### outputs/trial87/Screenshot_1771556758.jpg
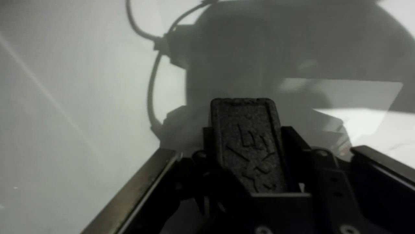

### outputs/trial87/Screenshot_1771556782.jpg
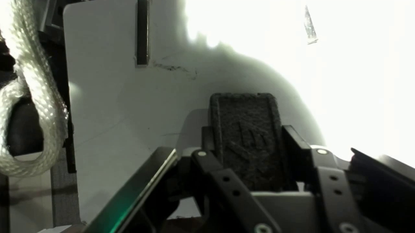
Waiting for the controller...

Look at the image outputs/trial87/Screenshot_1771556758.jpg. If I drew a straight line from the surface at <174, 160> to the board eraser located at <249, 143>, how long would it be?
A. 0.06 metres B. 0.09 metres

A

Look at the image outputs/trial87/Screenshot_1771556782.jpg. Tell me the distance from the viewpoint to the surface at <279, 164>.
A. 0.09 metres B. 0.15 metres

B

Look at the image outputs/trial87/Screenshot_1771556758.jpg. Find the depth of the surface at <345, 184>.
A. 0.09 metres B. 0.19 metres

A

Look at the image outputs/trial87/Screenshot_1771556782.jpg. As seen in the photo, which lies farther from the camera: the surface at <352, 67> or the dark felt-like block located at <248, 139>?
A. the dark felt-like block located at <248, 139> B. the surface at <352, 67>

B

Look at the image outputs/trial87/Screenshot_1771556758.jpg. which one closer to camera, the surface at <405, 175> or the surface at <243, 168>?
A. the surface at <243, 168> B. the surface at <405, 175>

B

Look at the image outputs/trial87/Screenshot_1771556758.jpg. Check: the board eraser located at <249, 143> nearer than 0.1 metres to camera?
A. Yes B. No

B

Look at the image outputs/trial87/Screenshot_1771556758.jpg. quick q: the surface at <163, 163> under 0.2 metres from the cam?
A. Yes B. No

A

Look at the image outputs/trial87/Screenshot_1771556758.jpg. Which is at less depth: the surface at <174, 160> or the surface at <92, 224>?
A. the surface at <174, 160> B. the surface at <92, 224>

B

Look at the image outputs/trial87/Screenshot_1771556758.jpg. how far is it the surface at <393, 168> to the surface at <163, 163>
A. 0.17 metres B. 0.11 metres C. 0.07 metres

B

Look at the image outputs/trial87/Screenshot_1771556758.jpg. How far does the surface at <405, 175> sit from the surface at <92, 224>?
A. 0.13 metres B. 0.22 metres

A

